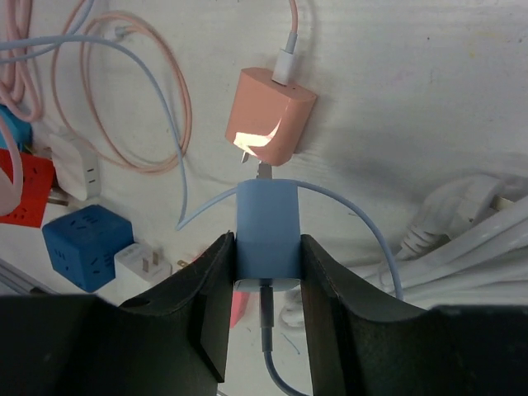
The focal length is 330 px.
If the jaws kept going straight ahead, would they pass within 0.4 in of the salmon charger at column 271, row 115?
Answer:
No
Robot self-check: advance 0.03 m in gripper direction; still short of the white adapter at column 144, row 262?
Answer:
Yes
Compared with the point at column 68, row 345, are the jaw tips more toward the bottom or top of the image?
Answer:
Top
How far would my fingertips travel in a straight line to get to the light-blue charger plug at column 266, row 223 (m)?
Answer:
0.018 m
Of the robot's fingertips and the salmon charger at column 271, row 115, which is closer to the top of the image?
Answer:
The salmon charger at column 271, row 115
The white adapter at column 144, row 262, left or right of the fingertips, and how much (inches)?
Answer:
Left 4.8 in
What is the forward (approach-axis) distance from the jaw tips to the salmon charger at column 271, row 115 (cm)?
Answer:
6.5 cm
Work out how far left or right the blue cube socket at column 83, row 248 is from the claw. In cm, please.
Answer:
Left 17.1 cm
